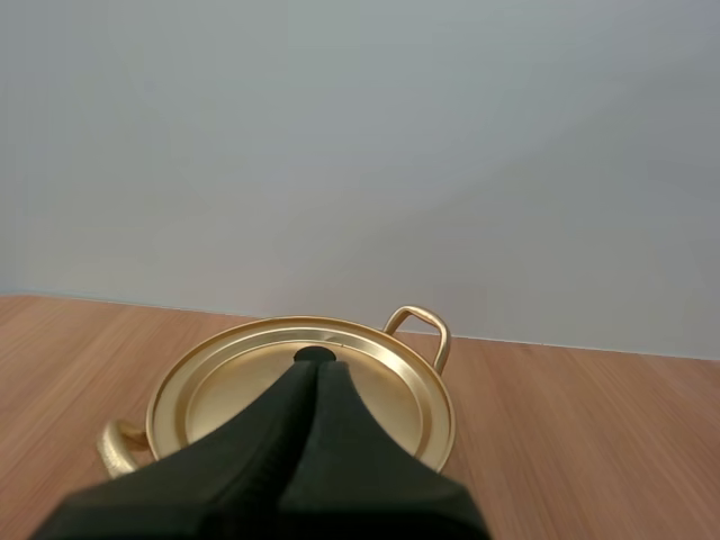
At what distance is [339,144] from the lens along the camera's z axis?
0.375 metres

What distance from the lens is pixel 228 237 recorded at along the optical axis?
413 mm

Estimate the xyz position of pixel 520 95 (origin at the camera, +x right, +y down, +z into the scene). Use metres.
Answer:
(0.125, -0.143, 0.358)

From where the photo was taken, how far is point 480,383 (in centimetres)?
39.1

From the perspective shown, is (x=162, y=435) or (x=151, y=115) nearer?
(x=162, y=435)

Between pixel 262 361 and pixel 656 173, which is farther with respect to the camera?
pixel 656 173

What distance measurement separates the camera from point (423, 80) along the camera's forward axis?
0.353m

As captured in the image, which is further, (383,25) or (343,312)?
(343,312)

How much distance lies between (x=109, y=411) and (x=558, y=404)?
356mm

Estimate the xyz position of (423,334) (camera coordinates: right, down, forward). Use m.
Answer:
(0.057, 0.068, 0.453)

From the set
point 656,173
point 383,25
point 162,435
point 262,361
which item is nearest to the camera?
point 162,435

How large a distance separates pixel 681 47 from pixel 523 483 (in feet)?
1.165

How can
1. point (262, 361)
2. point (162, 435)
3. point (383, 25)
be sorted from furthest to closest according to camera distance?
point (383, 25), point (262, 361), point (162, 435)

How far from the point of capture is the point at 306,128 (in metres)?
0.369

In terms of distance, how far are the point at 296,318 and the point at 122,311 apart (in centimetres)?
22.7

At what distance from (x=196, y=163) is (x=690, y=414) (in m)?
0.489

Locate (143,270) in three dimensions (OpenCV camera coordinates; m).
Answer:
(-0.221, 0.002, 0.429)

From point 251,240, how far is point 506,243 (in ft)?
0.794

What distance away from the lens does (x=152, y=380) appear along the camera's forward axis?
1.123ft

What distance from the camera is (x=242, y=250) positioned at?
0.419 metres

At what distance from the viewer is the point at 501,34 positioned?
0.338 meters

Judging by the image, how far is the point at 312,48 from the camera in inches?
13.44

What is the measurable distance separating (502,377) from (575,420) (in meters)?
0.069
